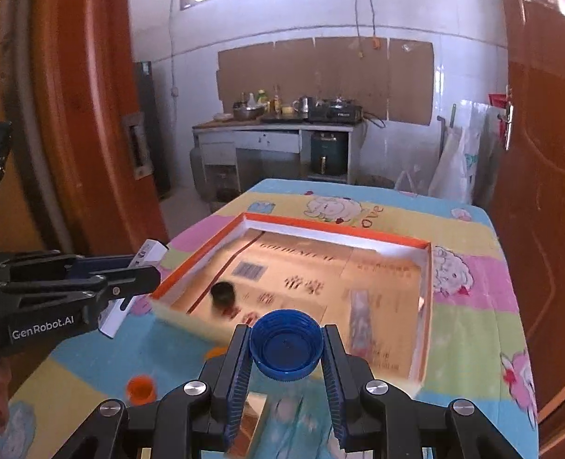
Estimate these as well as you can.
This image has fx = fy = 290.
Who's farther from the camera here, the surface at (348, 172) or the blue cap at (286, 344)? Use a full sentence. Between the surface at (348, 172) and the blue cap at (286, 344), the more distant from the lens is the surface at (348, 172).
Guess how far the surface at (211, 209) is from the lens. Use a full sentence. In camera coordinates, the surface at (211, 209) has a depth of 239.9cm.
depth of the surface at (376, 158)
Tell me briefly. The camera is separated from the surface at (376, 158) by 207.6cm.
Which object, the surface at (108, 190) or the surface at (53, 303), has more distance to the camera? Use a full sentence. Comparing how far the surface at (108, 190) and the surface at (53, 303) are from the camera, the farther is the surface at (108, 190).
From the camera, how far is the surface at (99, 393)? Tell me briefly. The surface at (99, 393) sits 21.3cm from the camera.
Estimate how far from the lens the surface at (128, 169) is. Use a full sentence. From where the picture was taken, the surface at (128, 169) is about 38.2cm away.
